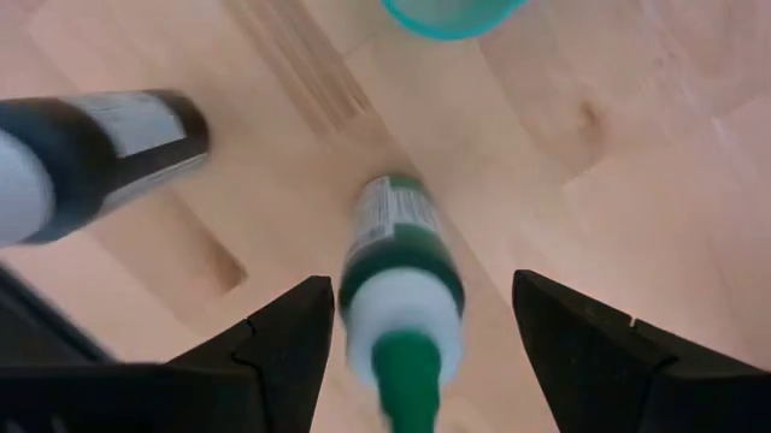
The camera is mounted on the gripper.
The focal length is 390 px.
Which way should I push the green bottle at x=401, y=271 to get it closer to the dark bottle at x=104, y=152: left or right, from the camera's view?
left
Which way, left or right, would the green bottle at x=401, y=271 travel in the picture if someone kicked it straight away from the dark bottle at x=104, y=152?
right
